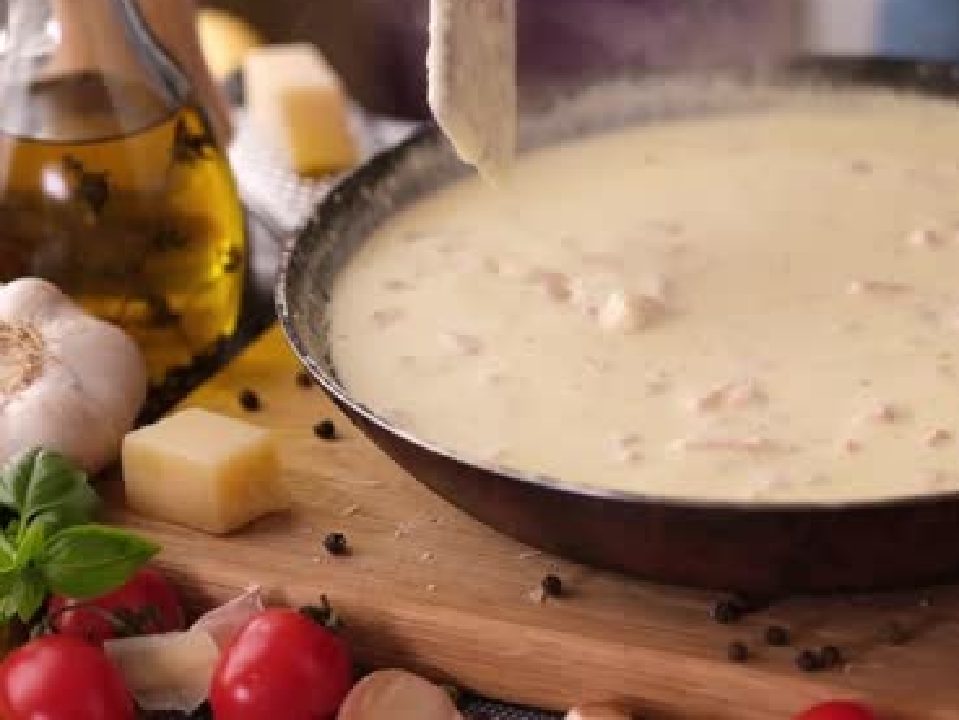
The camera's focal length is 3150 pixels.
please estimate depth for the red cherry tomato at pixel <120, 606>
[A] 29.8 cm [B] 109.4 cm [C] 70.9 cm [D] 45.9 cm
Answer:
C
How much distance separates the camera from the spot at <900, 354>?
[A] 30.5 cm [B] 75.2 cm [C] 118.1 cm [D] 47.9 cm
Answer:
B
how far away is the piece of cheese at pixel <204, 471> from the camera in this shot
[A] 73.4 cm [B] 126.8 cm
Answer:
A
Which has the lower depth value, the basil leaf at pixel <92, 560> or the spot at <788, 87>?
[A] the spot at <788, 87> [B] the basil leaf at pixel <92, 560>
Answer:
B
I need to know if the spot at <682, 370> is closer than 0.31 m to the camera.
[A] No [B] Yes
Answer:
A
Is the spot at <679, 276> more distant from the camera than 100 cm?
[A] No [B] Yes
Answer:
A
